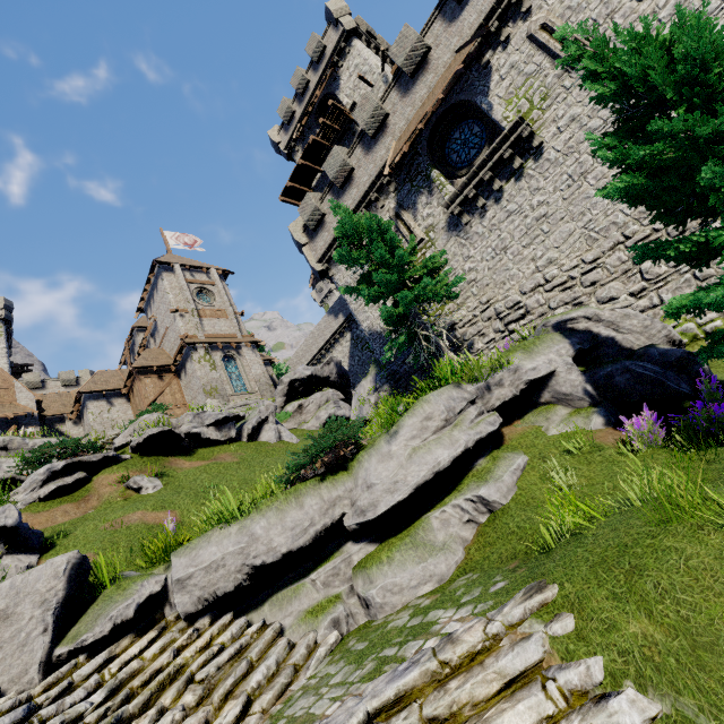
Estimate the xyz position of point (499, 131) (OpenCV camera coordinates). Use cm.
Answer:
(570, -954, 1500)

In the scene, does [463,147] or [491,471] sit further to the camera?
[463,147]

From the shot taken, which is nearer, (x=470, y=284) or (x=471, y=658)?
(x=471, y=658)

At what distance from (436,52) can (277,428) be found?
1905cm

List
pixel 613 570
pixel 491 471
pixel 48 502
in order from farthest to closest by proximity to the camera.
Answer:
pixel 48 502, pixel 491 471, pixel 613 570

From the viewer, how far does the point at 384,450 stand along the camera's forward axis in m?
7.20

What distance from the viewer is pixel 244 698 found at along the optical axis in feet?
15.4

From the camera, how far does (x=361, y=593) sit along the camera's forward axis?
242 inches

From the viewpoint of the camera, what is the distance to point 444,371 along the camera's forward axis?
8453 millimetres

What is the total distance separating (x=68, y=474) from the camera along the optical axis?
12.4 meters

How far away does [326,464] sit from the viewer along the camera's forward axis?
7820mm

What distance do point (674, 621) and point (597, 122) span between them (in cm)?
1520

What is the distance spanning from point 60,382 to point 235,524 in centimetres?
4606

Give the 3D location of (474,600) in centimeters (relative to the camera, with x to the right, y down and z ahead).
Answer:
(136, 287, 437)

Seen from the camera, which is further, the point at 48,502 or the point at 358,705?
the point at 48,502

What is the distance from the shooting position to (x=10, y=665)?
5.54m

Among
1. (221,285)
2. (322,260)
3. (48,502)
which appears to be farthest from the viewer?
(221,285)

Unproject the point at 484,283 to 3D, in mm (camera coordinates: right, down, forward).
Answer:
(5248, -3361, 15477)

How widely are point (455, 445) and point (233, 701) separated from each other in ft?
16.3

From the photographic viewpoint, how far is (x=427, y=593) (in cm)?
571

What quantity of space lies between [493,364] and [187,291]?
29821mm

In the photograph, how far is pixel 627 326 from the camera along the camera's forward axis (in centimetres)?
890

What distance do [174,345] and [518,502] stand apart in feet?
102
